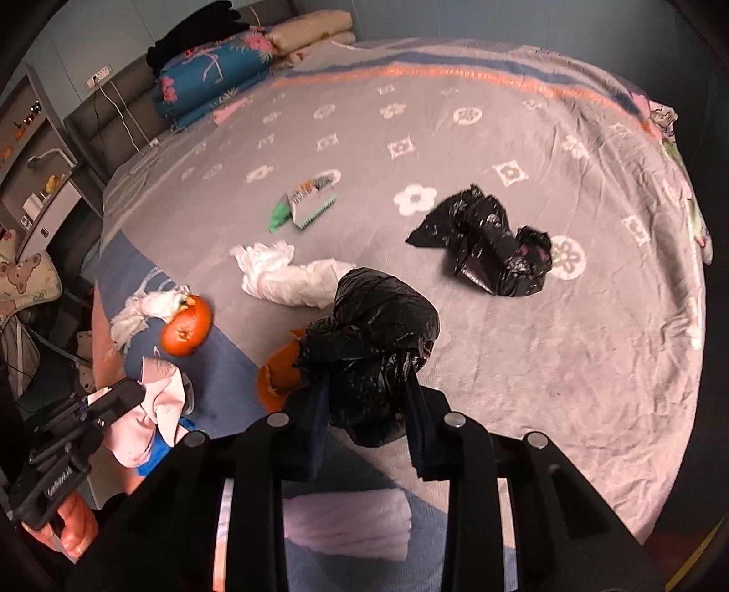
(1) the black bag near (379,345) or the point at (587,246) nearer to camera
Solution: The black bag near (379,345).
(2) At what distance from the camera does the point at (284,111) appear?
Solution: 52.0 cm.
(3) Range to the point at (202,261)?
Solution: 32.0 cm.
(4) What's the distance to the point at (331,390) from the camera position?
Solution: 10.7 cm.
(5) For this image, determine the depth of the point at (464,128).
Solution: 31.5 cm.
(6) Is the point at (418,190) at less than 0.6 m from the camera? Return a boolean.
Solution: True
